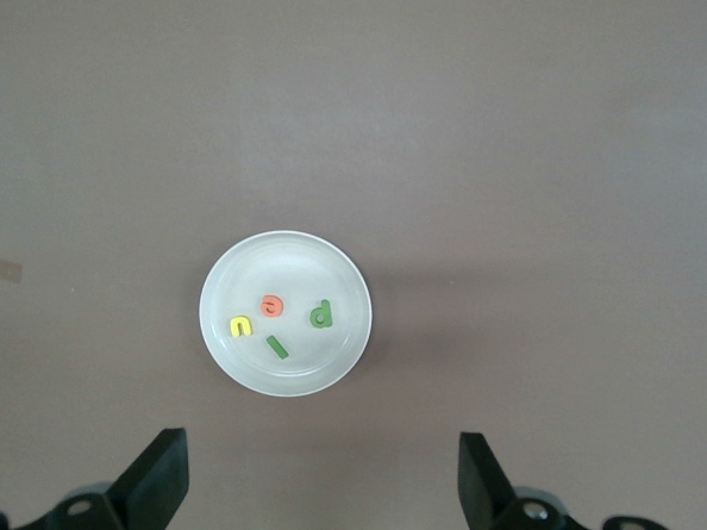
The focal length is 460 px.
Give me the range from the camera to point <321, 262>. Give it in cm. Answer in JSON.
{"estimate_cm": 54.0}
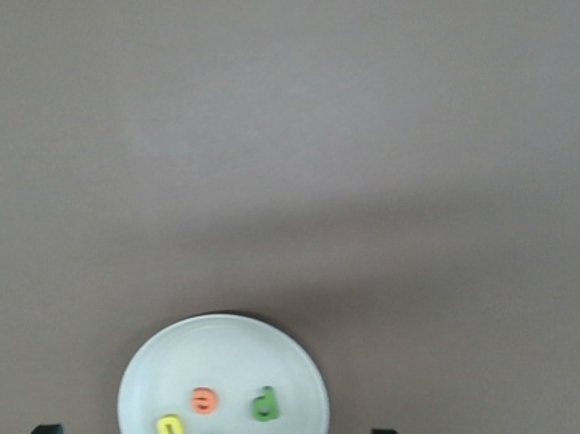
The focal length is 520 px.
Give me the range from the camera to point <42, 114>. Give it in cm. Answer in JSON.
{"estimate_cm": 46.8}
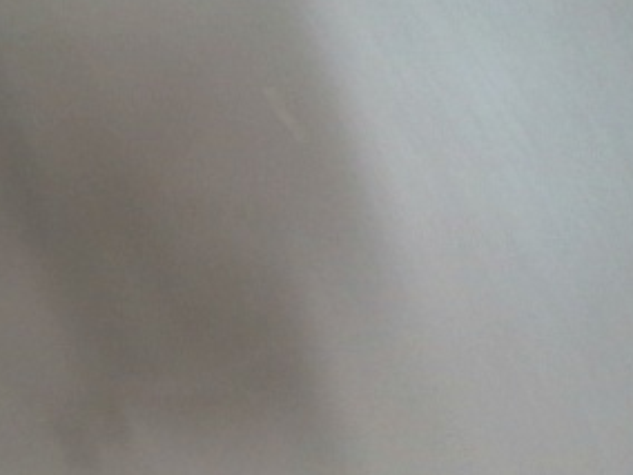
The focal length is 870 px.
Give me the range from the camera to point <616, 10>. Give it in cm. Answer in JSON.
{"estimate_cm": 19.8}
